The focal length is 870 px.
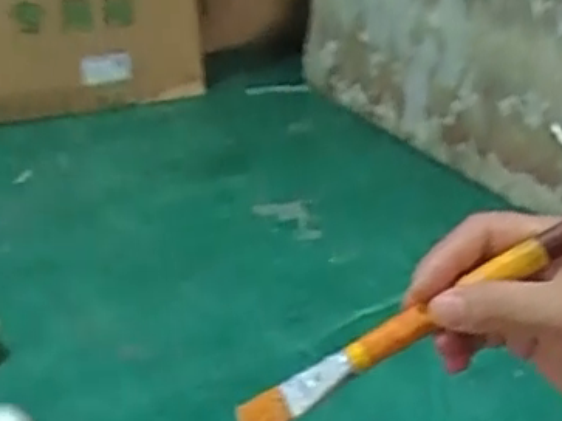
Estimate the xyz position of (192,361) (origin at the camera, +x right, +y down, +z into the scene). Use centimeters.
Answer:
(-13.4, 23.2, 135.5)

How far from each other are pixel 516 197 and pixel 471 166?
209 mm

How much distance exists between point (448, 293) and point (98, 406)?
0.92 metres

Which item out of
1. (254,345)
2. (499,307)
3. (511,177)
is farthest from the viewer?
(511,177)

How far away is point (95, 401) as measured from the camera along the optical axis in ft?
3.98

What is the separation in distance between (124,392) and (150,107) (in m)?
1.37

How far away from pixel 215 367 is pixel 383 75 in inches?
42.45

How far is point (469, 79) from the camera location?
1863 millimetres

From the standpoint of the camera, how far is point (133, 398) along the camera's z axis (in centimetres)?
125.5

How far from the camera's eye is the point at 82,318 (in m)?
1.40

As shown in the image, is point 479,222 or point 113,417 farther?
point 113,417

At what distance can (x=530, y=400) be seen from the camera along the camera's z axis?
1.12 m

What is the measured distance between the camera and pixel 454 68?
6.773 ft

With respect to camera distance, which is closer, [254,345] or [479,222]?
[479,222]

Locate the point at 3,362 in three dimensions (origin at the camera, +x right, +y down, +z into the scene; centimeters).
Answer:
(-39.3, 21.8, 128.4)

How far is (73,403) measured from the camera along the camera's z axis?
3.925 feet

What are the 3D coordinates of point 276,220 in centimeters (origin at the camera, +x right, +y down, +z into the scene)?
(-0.8, 2.0, 171.6)

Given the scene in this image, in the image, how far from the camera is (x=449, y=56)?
203.9 cm

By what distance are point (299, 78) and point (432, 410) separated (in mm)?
1422

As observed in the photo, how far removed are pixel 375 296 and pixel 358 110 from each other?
1082 mm

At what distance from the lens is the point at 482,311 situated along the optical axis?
0.37 metres

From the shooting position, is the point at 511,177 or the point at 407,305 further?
the point at 511,177

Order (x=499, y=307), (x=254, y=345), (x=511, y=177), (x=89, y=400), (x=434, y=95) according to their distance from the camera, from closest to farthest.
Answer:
(x=499, y=307) → (x=89, y=400) → (x=254, y=345) → (x=511, y=177) → (x=434, y=95)
